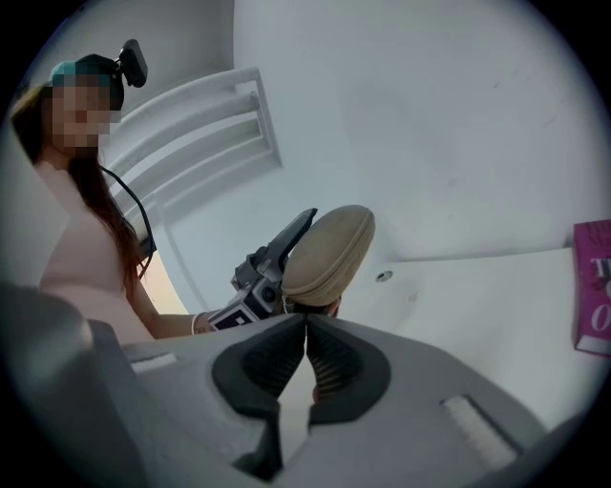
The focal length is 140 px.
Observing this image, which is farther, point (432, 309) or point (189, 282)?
point (189, 282)

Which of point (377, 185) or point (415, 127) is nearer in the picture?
point (415, 127)

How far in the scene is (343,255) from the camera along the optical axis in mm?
129

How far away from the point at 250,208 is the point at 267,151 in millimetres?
517

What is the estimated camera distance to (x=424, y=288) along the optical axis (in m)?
0.29

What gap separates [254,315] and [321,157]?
0.69 m

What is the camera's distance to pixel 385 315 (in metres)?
0.30

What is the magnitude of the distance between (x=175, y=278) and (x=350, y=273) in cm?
112.6

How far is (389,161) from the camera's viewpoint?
366 mm

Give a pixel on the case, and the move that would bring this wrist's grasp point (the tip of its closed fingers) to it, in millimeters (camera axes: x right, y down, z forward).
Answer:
(330, 250), offset (29, -47, 24)

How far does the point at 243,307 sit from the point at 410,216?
0.50m

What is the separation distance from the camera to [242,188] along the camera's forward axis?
94.3cm

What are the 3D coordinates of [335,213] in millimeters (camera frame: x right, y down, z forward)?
(34, -35, 161)

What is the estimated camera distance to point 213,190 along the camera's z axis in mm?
889

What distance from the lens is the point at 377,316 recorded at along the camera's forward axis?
0.32 m

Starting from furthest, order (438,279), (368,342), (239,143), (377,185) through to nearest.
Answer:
(239,143)
(377,185)
(438,279)
(368,342)

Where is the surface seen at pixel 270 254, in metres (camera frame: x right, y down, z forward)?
(-0.044, 0.013, 0.176)

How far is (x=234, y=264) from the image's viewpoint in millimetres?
868
